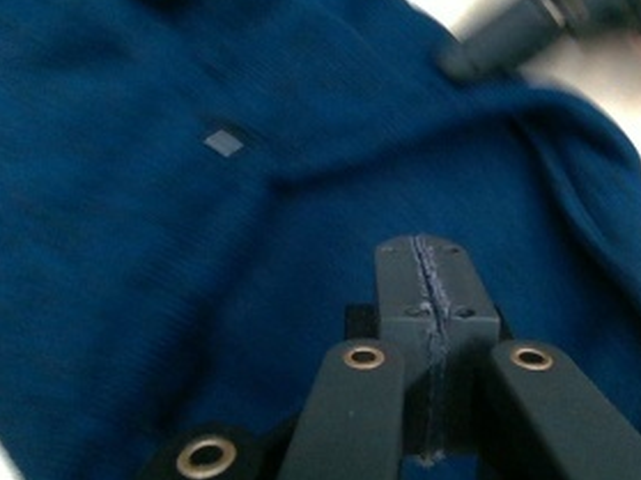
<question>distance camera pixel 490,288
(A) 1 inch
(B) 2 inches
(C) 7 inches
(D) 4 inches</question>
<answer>C</answer>
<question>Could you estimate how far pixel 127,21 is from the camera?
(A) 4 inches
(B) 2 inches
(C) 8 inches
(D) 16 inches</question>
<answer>C</answer>
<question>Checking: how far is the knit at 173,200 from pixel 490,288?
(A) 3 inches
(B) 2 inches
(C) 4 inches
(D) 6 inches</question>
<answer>C</answer>
